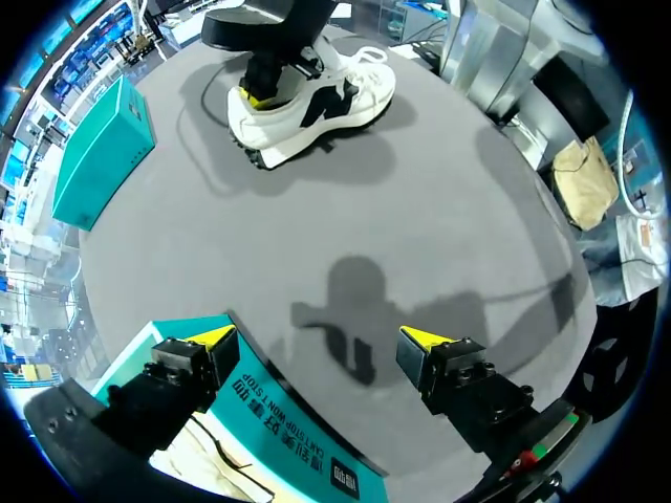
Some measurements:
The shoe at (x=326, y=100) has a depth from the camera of 24.1 cm.
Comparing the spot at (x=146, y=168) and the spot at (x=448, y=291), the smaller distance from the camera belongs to the spot at (x=448, y=291).
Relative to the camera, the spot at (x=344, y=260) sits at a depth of 27.9 cm.
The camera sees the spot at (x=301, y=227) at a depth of 28.9 cm.
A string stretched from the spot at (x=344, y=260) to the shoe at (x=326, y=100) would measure 21.3 cm.
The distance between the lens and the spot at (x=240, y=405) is 15.4 cm.
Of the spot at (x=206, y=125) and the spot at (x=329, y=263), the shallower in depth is the spot at (x=329, y=263).
